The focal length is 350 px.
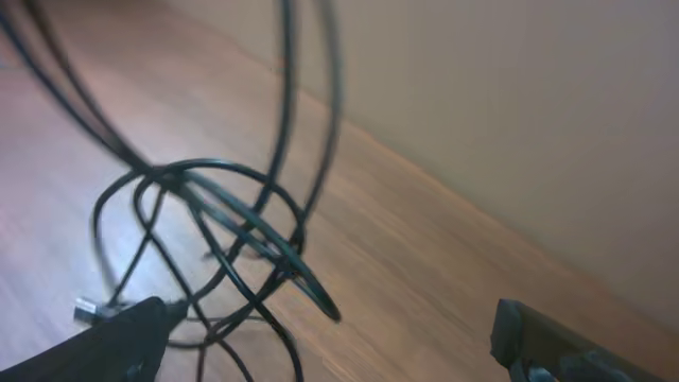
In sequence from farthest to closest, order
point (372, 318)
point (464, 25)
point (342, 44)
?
point (342, 44)
point (464, 25)
point (372, 318)

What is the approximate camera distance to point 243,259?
1.407 ft

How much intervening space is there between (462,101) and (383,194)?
19.9cm

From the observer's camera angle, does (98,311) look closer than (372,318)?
Yes

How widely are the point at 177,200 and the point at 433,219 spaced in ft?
1.275

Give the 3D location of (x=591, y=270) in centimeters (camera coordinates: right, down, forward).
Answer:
(42.0, 13.2, 56.0)

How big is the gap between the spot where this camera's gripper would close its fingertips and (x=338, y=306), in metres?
0.340

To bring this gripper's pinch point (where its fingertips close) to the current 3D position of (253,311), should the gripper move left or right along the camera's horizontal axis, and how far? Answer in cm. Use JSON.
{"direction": "left", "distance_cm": 9.4}

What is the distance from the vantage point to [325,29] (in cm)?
64.5

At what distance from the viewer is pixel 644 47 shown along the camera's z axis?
1.319 ft

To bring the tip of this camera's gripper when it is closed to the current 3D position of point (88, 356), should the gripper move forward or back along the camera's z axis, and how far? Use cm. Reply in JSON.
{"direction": "back", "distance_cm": 3.1}

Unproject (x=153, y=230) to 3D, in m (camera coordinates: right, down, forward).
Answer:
(-0.227, 0.051, 0.425)

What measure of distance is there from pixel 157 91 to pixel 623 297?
33.89 inches

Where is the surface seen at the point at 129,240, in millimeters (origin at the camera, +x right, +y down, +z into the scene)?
(-246, 60, 408)

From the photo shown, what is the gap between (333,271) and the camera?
1.476ft

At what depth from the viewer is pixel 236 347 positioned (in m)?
0.357

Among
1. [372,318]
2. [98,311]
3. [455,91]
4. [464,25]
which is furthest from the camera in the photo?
[455,91]

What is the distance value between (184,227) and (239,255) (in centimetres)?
8.1

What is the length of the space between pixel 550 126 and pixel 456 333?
1.068ft

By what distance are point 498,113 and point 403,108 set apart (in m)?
0.162

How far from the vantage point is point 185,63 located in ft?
2.309

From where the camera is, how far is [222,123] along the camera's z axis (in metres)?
0.602

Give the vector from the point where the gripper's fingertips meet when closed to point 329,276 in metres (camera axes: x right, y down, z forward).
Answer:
(-0.008, 0.076, 0.347)

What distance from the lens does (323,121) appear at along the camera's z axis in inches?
26.78

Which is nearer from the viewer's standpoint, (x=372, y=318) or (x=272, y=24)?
(x=372, y=318)

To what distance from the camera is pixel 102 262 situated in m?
0.382
